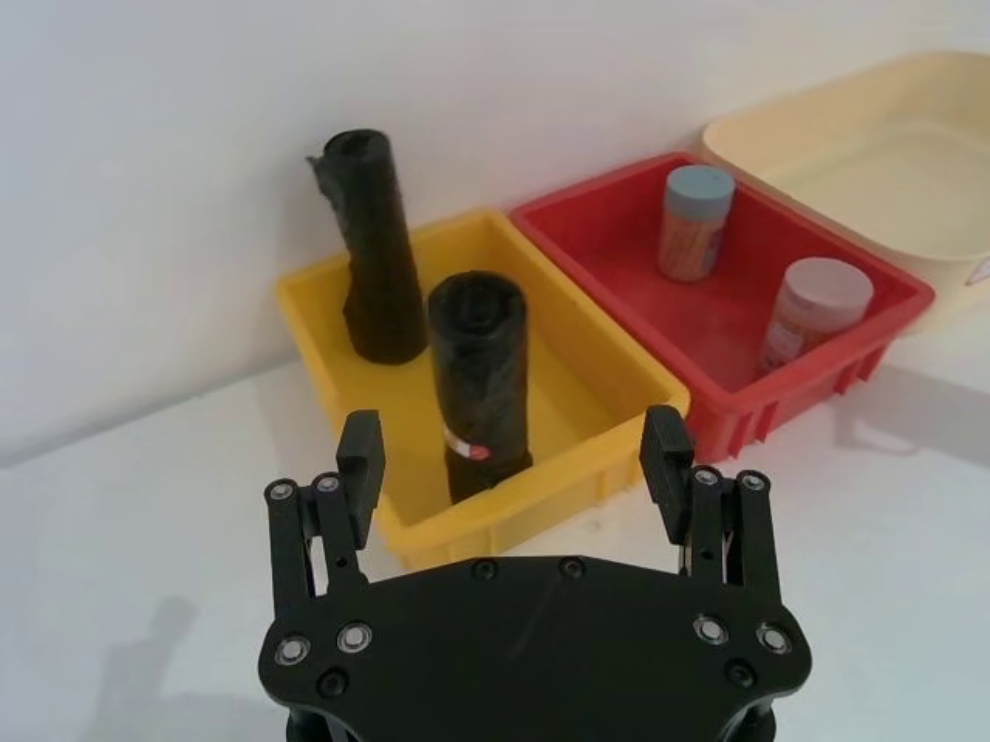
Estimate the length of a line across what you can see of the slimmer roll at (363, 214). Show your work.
True size ≈ 17.0 cm
Edges: (344, 132), (398, 364)
Size in pixels = √((398 − 344)² + (364 − 132)²) = 238 px
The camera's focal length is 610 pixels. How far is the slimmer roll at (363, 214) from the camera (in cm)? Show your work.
Depth = focal length × true size ÷ size in pixels = 610 × 17.0 ÷ 238 = 43.6 cm
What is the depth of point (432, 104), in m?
0.40
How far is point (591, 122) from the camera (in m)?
0.48
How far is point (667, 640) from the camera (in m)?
0.11
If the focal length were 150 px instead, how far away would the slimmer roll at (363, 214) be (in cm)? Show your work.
Depth = focal length × true size ÷ size in pixels = 150 × 17.0 ÷ 238 = 10.7 cm
